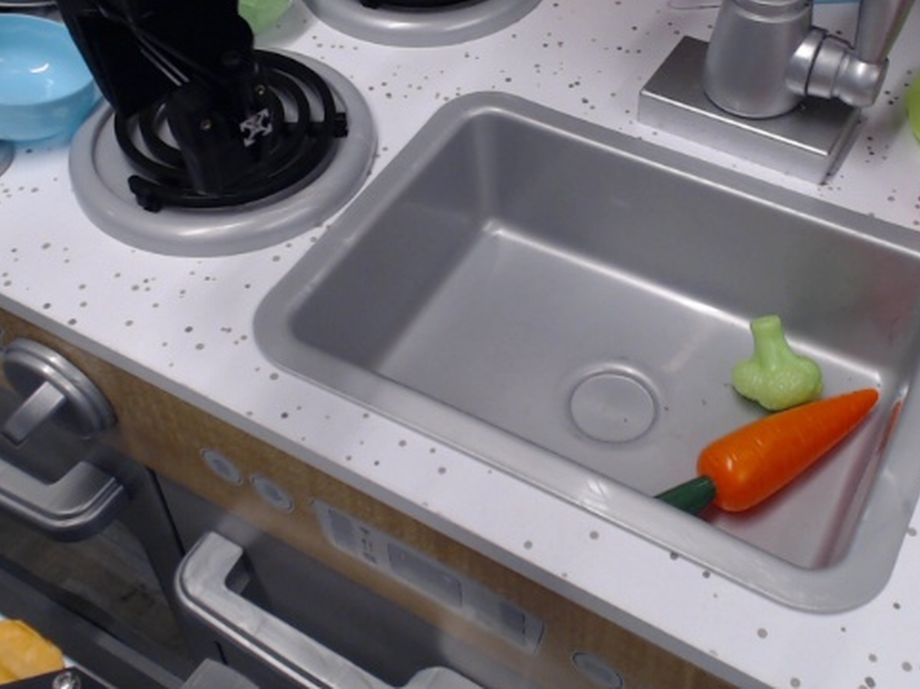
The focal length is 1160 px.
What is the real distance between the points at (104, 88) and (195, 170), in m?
0.059
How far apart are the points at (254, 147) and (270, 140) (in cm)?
1.0
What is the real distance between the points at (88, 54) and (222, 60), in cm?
8.1
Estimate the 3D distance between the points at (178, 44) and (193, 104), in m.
0.018
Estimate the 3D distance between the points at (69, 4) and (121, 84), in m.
0.041
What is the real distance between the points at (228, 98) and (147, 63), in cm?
7.7
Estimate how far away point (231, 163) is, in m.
0.378
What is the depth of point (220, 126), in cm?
35.0
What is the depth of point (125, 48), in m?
0.394
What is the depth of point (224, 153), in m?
0.373
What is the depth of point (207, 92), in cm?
34.1
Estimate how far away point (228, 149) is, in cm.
37.3
